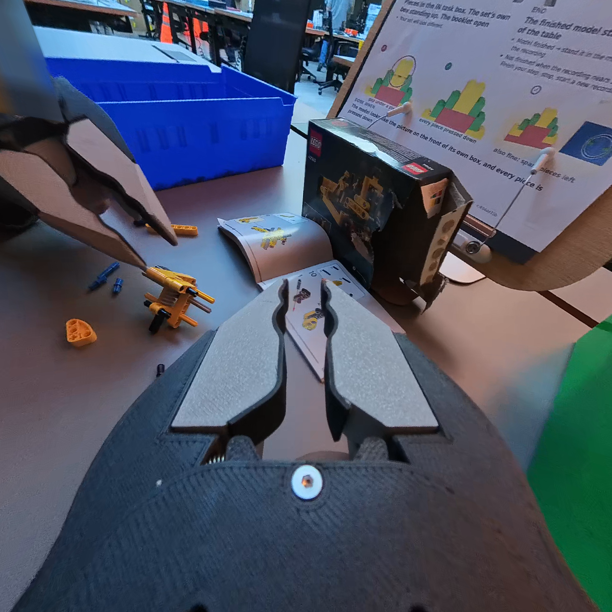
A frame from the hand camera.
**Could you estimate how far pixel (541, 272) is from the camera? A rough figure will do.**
About 22 cm from the camera.

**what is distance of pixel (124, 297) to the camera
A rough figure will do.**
Pixel (124, 297) sits about 23 cm away.

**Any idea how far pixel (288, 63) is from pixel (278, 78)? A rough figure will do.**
Roughly 8 cm in a straight line.

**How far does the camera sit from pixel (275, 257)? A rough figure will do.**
I'd estimate 27 cm.

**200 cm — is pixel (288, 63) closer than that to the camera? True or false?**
True.

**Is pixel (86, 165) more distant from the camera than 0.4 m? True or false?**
False.

